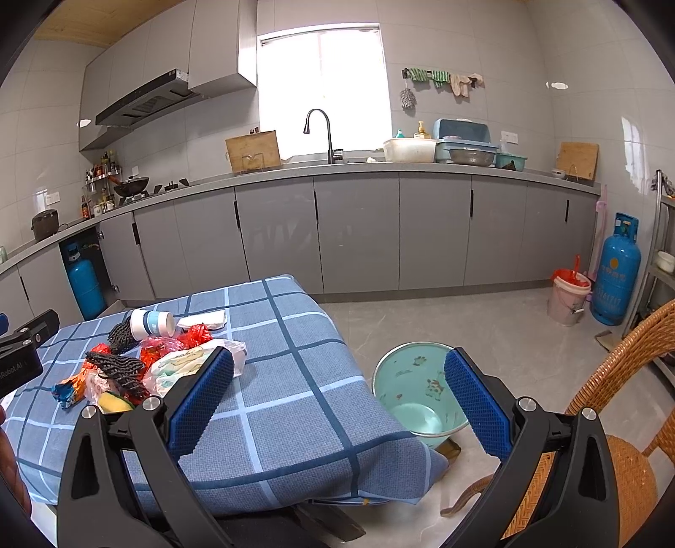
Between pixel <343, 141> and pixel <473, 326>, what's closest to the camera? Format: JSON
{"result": "pixel <473, 326>"}
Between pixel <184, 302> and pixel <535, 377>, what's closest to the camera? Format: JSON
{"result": "pixel <184, 302>"}
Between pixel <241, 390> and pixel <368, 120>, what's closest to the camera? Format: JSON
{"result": "pixel <241, 390>"}
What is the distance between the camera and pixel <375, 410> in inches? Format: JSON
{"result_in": 11.7}
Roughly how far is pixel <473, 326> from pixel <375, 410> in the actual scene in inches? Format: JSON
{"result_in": 44.9}
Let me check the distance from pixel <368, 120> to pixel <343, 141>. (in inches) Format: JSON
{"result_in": 9.8}
